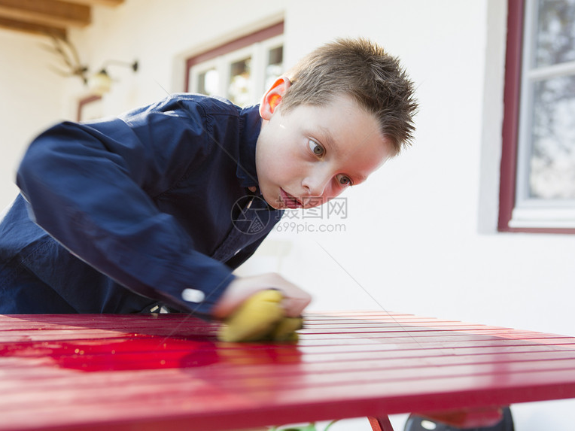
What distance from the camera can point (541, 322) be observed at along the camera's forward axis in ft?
5.35

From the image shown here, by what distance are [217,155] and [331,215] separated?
167 cm

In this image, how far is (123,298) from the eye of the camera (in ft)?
3.51

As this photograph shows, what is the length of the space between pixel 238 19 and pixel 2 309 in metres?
2.70

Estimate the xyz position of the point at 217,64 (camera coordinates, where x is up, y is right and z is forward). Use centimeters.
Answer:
(98, -46, 373)

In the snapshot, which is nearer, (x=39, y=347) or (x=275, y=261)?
(x=39, y=347)

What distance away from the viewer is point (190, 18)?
12.7ft

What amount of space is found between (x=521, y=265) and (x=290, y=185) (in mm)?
988

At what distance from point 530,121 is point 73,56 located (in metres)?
5.31

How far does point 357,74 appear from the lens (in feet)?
3.32

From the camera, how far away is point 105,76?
188 inches

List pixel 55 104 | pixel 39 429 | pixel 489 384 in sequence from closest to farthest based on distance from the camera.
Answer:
pixel 39 429
pixel 489 384
pixel 55 104

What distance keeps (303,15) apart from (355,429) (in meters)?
1.90

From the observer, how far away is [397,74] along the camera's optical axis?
1.09m

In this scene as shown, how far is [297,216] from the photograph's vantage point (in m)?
2.68

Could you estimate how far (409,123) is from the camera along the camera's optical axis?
1122mm

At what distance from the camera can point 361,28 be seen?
8.01 feet

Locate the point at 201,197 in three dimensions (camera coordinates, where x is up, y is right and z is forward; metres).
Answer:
(0.03, -0.15, 1.00)

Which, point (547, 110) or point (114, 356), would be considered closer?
point (114, 356)

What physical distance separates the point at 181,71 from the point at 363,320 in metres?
3.36

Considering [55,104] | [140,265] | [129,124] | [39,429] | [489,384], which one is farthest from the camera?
[55,104]

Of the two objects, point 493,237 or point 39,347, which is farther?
point 493,237

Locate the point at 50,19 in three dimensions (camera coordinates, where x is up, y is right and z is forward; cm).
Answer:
(185, -222, 541)
